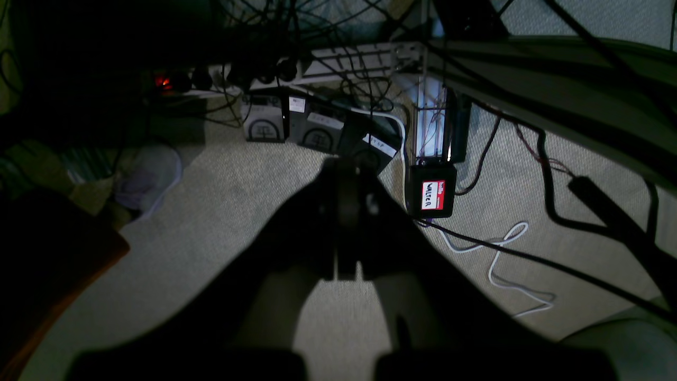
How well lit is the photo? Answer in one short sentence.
The photo is dimly lit, with many areas in deep shadow.
Please tell me the depth of the beige carpet located at (x=222, y=222) as seen from the camera. Answer in inches.
32 inches
Camera distance of point (x=291, y=150), in inches?
28 inches
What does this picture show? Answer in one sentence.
It shows a dim, cluttered floor with tangled cables, several small dark boxes and a black gripper reaching in from the bottom.
What's the as-the-crow-flies distance from the beige carpet located at (x=222, y=222) to point (x=492, y=119), in inches?
31 inches
Of point (x=129, y=166) and point (x=214, y=241), which is a longer way from the camera?
Point (x=214, y=241)
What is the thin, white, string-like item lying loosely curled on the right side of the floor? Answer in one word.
Cord
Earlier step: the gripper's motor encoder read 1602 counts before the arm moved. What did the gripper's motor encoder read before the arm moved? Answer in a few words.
1602 counts
